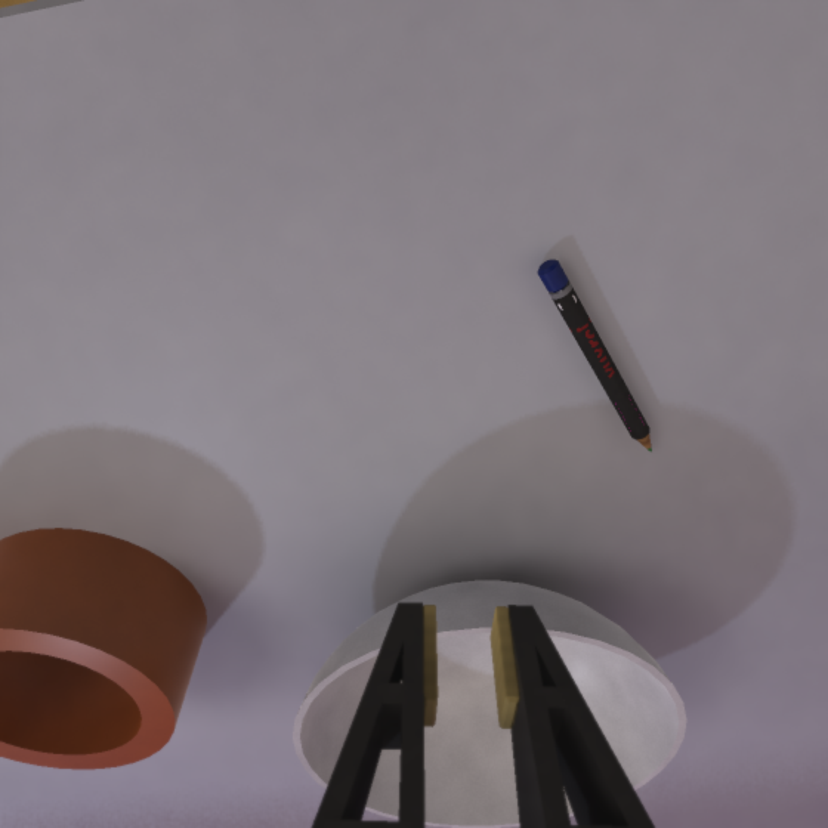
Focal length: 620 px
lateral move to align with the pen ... 5 centimeters right
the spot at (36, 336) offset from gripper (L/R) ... 13 centimeters left
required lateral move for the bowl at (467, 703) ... right
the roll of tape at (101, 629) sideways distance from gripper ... 12 centimeters left
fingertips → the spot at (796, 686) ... 31 centimeters
